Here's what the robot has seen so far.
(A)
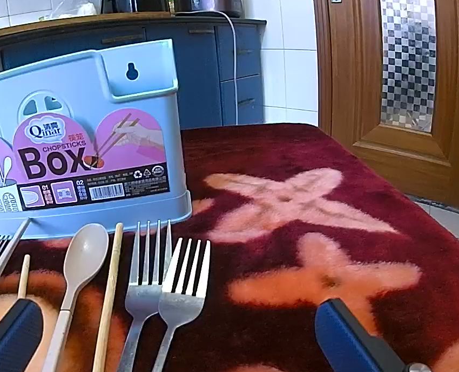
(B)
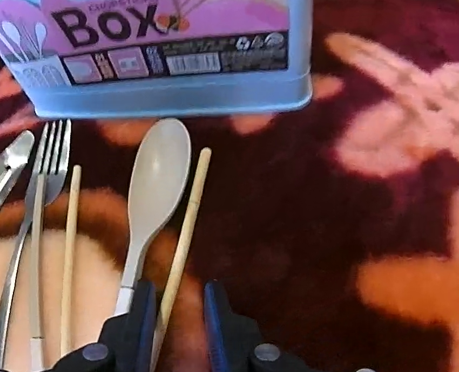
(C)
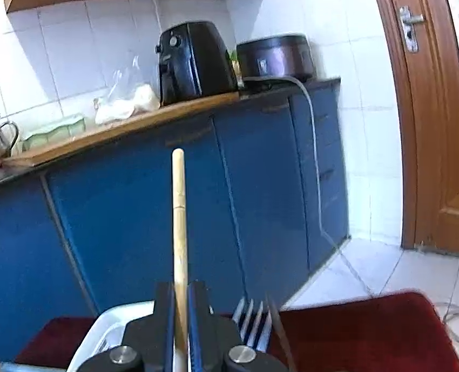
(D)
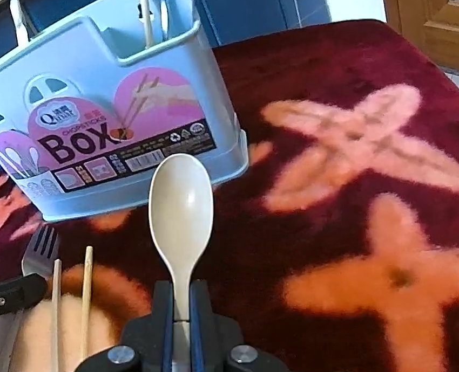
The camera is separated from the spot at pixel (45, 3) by 556 mm.
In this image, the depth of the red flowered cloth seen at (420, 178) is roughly 175 mm.
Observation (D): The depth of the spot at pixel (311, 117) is 253 mm.
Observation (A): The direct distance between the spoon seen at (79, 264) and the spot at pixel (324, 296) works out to 142 mm.
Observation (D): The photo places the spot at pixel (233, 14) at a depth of 971 mm.
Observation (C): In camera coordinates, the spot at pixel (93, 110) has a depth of 1134 mm.
